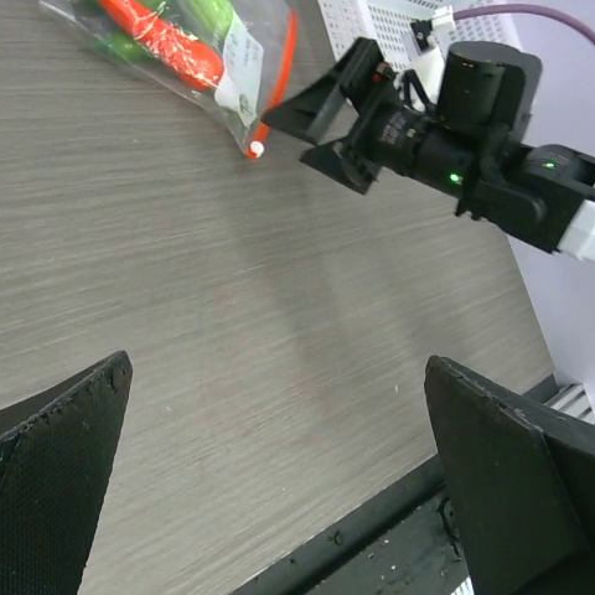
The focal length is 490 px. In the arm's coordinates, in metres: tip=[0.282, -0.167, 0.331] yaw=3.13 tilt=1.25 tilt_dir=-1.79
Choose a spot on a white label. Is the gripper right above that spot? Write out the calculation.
White label: pixel (238, 89)
Spot straight below the gripper: (90, 423)
Error right in the image ≈ 0.096 m
Error up in the image ≈ 0.340 m
Image right, in the arm's axes = (cos(yaw), sin(yaw)) = (cos(3.13), sin(3.13)) = (-1.000, 0.012)
Image up, in the arm's axes = (-sin(yaw), cos(yaw)) = (-0.012, -1.000)
Move = error right * image right + error up * image up = 0.096 * (-1.000, 0.012) + 0.340 * (-0.012, -1.000) = (-0.100, -0.339) m
Goal = tip + move = (0.282, -0.167) + (-0.100, -0.339) = (0.182, -0.506) m
Distance to move = sqrt((-0.100)^2 + (-0.339)^2) = 0.353 m
Lined up (within 0.02 m)? 0.353 >= 0.02, so no
